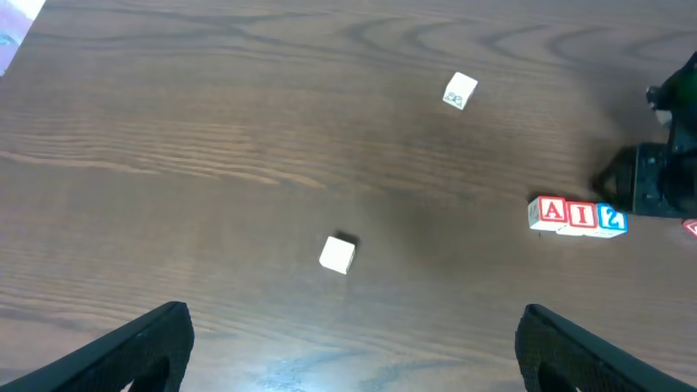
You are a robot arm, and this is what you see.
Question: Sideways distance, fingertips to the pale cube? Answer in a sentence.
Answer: It comes to 13.8 cm to the right.

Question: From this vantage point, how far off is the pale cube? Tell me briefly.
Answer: 45.0 cm.

